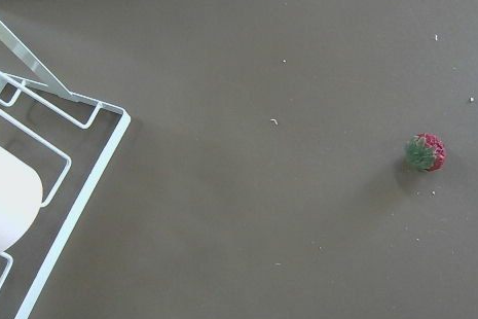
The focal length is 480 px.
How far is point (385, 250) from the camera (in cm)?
37.6
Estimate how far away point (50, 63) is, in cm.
45.5
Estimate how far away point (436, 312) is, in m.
0.357
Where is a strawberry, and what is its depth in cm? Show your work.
Location: (425, 149)
Endpoints: (405, 151), (444, 151)
Apparent size = 444 − 405 = 39 px
True size ≈ 3.0 cm
Distance = focal length × true size / apparent size = 480 × 3.0 / 39 = 36.9 cm
